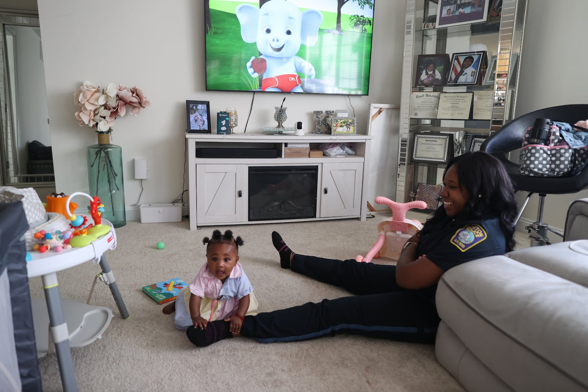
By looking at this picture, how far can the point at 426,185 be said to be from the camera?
3.62 meters

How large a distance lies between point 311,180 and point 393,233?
1.04m

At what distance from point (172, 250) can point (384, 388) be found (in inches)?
67.6

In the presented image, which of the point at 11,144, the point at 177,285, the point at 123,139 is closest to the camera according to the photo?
the point at 177,285

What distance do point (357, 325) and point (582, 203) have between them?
124 centimetres

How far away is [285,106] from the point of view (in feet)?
11.9

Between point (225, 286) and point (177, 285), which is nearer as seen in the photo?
point (225, 286)

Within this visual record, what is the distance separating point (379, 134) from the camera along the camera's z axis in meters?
3.73

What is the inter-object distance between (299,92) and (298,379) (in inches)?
103

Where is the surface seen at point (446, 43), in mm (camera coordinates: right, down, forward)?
(1271, -1266, 3451)

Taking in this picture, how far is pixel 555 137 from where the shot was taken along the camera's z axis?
2.32 m

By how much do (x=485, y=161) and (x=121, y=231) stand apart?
2.57 meters

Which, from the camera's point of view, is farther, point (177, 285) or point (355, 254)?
point (355, 254)

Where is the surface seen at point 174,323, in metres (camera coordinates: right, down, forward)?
(-0.51, 0.55, 1.77)

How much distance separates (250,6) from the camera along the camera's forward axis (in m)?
3.29

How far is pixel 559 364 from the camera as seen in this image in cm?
100

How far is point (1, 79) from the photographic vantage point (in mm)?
4195

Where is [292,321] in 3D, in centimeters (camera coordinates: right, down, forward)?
(0, 49, 162)

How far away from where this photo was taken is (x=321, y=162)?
3.35m

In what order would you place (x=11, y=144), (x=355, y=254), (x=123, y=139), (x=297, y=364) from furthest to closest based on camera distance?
(x=11, y=144) → (x=123, y=139) → (x=355, y=254) → (x=297, y=364)

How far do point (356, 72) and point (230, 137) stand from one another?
1.34 m

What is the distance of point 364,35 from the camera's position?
11.9 feet
